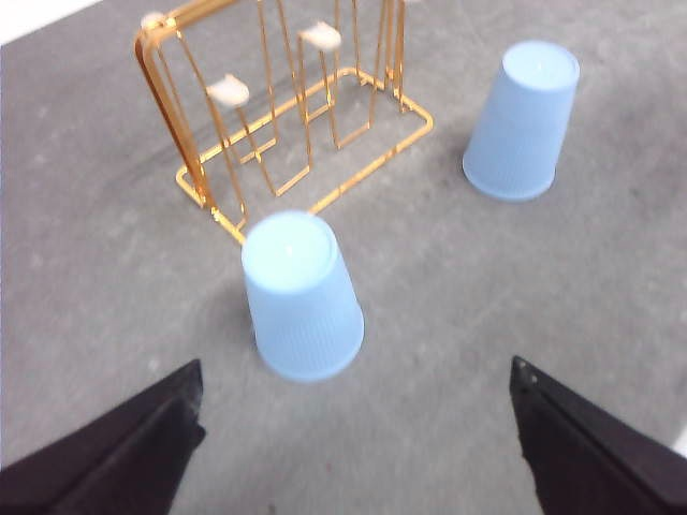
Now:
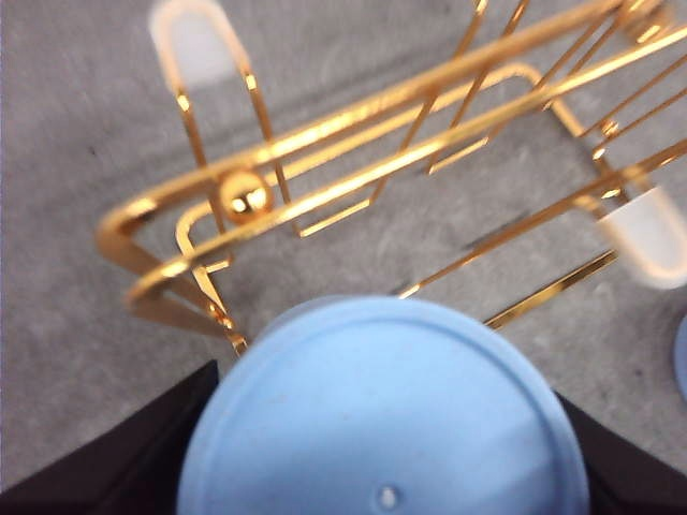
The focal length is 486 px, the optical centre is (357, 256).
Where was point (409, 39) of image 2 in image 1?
[285, 74]
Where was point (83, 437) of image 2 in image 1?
[142, 273]
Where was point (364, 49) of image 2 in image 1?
[261, 84]
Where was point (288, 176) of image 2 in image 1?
[231, 142]
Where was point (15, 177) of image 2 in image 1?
[88, 176]
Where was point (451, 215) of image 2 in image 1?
[323, 138]
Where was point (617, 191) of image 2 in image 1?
[412, 107]
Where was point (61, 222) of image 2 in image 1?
[116, 188]
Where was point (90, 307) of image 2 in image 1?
[137, 219]
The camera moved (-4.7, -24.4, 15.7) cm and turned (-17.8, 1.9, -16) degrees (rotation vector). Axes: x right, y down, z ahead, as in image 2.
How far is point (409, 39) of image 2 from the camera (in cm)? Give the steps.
Match in image 1: (285, 74)
Lens distortion: small
Corrected for the turn = (285, 74) rotated by (17.8, -1.9, 16) degrees = (340, -147)
Shift in y = -147 − 39 = -186 px
Pixels from centre = -147 − 256 = -403 px
Depth = (focal length × move down − pixels from centre × move ahead) / shift = (486 × (-24.4) − (-403) × 15.7) / (-186) = (-11858.4 − (-6327.1)) / (-186) = -5531.3 / (-186) = 29.7 cm
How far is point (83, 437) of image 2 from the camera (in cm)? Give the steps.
Match in image 1: (142, 273)
Lens distortion: small
Corrected for the turn = (142, 273) rotated by (17.8, -1.9, 16) degrees = (135, 51)
Shift in y = 51 − 437 = -386 px
Pixels from centre = 51 − 256 = -205 px
Depth = (focal length × move down − pixels from centre × move ahead) / shift = (486 × (-24.4) − (-205) × 15.7) / (-386) = (-11858.4 − (-3218.5)) / (-386) = -8639.9 / (-386) = 22.4 cm
